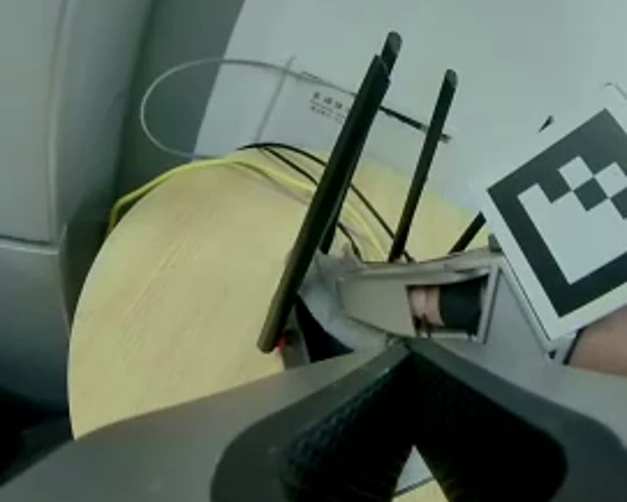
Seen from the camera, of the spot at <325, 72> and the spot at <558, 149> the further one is the spot at <325, 72>.
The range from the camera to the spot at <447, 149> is 23 inches.
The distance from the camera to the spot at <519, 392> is 3 inches.
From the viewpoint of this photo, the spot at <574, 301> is 4 inches away.
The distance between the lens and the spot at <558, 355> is 4 inches.
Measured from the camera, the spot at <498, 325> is 4 inches away.
